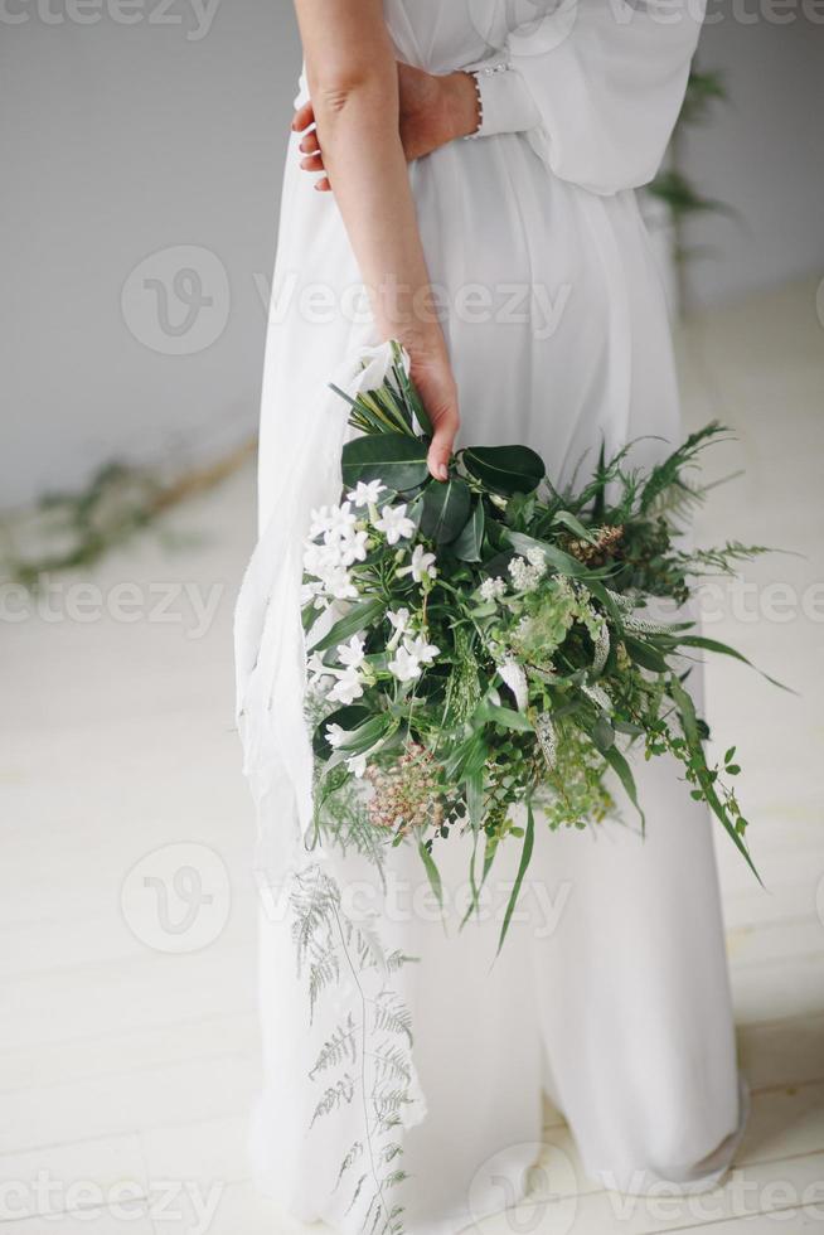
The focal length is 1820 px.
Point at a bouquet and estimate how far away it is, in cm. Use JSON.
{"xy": [499, 642], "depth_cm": 154.6}
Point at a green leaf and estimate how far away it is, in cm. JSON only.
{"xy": [702, 768], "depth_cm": 165.6}
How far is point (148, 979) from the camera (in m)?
2.37
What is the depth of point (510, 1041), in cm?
193.8
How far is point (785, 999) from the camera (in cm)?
220.9
